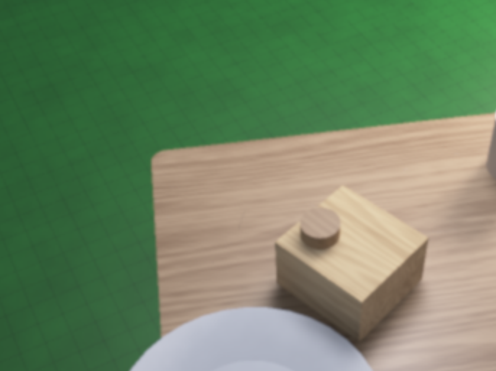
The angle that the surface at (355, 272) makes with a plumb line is 90 deg.
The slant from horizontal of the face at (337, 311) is 90 deg.
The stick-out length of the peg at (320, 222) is 0.018 meters.
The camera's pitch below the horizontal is 46 deg.
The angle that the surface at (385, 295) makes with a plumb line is 0 deg.
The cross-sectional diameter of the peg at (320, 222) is 0.040 meters.
